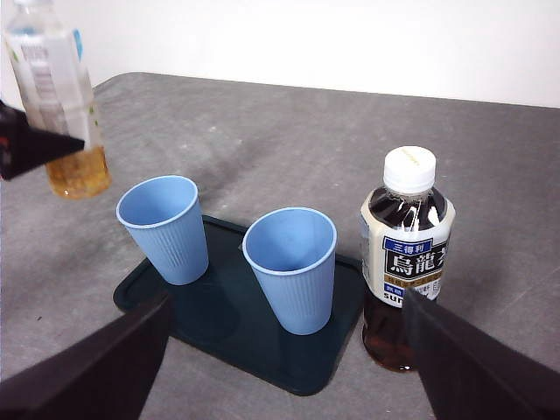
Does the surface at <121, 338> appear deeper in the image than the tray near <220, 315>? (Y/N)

N

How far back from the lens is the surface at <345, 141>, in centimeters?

About 64.5 centimeters.

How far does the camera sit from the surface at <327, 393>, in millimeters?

Maybe 346 millimeters.

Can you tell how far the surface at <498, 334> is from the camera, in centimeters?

It's roughly 36.5 centimeters from the lens.

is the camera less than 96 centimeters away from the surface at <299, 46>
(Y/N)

Y

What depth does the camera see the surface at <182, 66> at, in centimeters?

It's roughly 92.2 centimeters from the lens.

